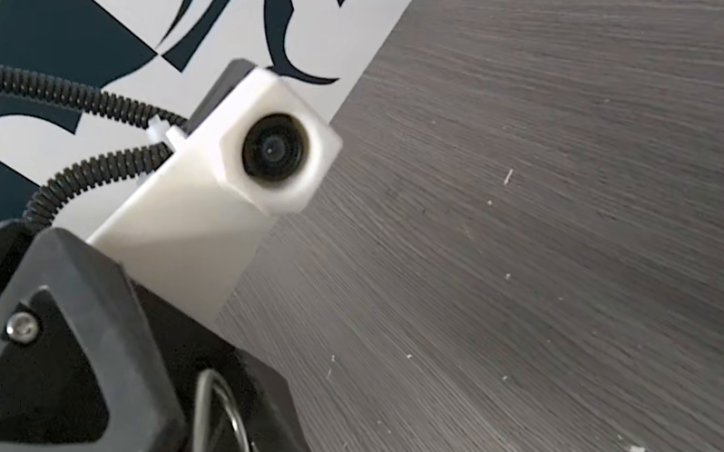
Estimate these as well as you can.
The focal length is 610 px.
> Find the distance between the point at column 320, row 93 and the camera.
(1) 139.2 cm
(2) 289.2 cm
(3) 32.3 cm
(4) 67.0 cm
(4)
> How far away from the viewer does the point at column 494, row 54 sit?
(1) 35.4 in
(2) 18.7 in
(2)
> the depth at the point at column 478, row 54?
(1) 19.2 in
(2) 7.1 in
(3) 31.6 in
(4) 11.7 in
(1)
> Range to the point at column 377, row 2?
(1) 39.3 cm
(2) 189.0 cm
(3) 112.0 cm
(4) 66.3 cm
(4)
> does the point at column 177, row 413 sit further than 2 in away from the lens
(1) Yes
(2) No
(1)
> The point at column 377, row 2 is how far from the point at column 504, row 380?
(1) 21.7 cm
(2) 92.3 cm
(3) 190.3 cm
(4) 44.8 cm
(4)
